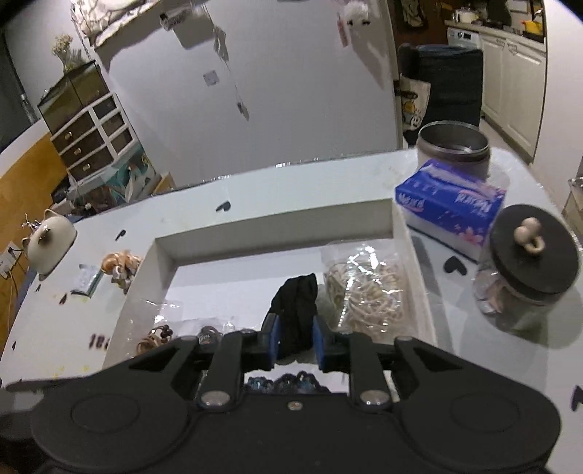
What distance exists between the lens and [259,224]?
320 mm

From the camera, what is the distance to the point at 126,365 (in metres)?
0.062

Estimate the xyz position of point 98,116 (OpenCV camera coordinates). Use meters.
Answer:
(-0.826, -0.571, 0.789)

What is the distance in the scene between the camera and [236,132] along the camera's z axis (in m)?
1.046

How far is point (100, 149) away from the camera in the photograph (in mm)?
862

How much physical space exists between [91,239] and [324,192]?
0.568 m

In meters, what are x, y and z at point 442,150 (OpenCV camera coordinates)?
(0.187, -0.133, 0.296)

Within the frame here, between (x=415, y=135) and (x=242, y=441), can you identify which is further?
(x=415, y=135)

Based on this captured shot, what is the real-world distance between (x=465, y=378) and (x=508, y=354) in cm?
20.6

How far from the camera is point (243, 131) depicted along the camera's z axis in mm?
1039

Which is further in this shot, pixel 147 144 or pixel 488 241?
pixel 147 144

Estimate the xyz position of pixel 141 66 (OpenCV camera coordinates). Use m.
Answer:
(-0.647, -0.779, 0.788)

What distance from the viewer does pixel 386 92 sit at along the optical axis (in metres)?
0.854

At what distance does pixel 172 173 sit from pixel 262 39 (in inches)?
31.08

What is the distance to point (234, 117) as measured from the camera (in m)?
0.994

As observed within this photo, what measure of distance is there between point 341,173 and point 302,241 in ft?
0.516

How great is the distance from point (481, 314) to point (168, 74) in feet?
4.021

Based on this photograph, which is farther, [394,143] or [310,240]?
[394,143]

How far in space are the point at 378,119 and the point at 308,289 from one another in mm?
951

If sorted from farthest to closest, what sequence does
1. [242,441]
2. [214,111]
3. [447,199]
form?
1. [214,111]
2. [447,199]
3. [242,441]

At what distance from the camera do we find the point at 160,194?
550mm

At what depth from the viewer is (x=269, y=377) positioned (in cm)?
23.5

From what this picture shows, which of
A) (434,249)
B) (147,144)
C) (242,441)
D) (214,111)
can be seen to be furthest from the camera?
(147,144)
